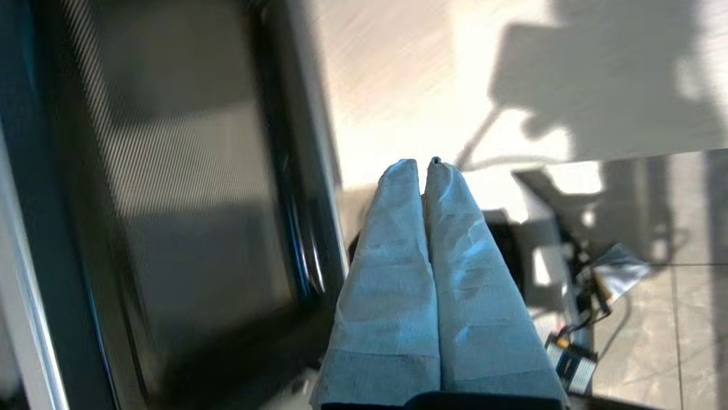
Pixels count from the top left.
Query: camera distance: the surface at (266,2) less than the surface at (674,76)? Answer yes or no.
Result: no
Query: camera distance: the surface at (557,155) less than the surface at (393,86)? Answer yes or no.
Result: yes
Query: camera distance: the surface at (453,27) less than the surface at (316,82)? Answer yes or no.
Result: yes
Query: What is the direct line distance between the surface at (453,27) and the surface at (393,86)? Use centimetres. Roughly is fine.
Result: approximately 7 cm
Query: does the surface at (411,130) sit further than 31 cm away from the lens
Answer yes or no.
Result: yes
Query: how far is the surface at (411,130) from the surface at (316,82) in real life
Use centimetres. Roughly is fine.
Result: approximately 11 cm
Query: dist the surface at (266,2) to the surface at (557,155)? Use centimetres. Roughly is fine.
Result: approximately 30 cm
